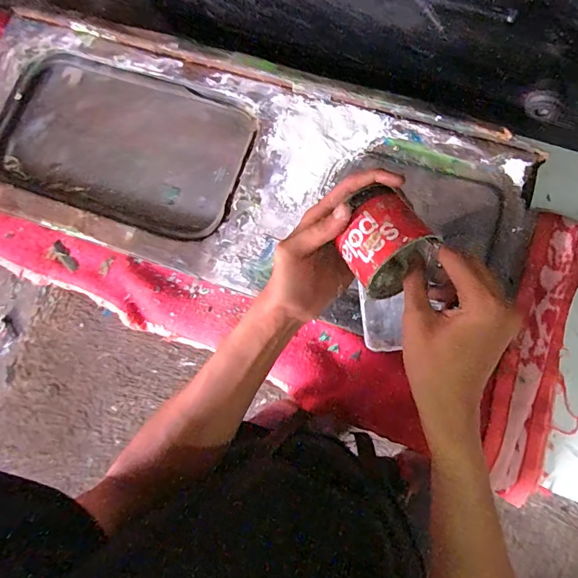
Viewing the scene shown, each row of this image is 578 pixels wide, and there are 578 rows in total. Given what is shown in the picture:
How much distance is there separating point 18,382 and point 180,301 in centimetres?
105.2

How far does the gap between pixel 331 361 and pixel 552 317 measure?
35.3 centimetres

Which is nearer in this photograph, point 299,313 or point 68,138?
point 299,313

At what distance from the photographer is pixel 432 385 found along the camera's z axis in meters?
0.287

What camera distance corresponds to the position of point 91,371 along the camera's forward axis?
1487 millimetres

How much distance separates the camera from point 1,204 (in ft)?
2.513

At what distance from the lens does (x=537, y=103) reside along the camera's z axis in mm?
573

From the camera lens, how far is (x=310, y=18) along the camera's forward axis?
24.25 inches

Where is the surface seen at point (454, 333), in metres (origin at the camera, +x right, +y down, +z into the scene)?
(0.115, 0.030, 0.273)

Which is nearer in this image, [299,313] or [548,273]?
[299,313]

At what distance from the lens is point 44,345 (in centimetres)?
150.8

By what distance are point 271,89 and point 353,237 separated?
490 millimetres

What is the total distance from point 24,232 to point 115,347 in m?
0.728

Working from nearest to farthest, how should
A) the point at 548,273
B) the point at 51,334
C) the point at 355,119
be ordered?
1. the point at 548,273
2. the point at 355,119
3. the point at 51,334

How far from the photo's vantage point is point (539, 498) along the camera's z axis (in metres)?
1.177

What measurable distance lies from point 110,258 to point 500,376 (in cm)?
68.2

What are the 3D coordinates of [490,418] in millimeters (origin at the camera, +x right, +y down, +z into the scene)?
(306, 192, 600)

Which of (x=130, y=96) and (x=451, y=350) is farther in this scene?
(x=130, y=96)

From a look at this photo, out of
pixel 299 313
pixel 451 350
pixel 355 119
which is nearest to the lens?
pixel 451 350

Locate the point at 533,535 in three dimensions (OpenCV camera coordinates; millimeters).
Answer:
(717, 706, 1174)

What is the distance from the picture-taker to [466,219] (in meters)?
0.599

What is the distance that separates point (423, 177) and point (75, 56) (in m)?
0.659

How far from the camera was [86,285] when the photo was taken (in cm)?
78.6
